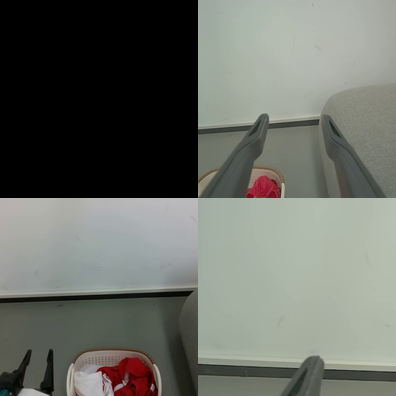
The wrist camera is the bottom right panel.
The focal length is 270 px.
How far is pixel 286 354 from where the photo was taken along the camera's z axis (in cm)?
78.0

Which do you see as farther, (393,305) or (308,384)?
(393,305)

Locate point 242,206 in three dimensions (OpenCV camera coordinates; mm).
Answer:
(-103, -182, 632)

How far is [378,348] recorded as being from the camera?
72.8 centimetres

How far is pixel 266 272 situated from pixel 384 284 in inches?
10.97

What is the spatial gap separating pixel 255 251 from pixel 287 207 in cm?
12.3

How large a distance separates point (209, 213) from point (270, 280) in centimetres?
17.9

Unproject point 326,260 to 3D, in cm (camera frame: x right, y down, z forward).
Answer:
(7.0, -8.4, 64.9)

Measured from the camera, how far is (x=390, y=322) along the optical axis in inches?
27.14

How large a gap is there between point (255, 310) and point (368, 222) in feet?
1.151

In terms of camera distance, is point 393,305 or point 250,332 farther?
point 250,332

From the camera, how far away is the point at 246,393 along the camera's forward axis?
766 mm

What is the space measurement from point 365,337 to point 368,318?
0.203ft

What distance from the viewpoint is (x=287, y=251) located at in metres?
0.656

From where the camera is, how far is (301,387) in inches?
3.56

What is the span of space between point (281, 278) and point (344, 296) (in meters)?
0.154

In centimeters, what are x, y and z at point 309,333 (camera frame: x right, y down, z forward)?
(3.5, 9.8, 74.0)

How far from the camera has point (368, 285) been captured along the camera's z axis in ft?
2.151

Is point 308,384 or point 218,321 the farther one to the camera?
point 218,321

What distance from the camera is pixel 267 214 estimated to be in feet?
2.066

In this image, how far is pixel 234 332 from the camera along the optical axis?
0.771 m

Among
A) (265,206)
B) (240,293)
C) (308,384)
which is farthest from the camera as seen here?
(240,293)

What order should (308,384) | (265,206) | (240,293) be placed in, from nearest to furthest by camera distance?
(308,384)
(265,206)
(240,293)
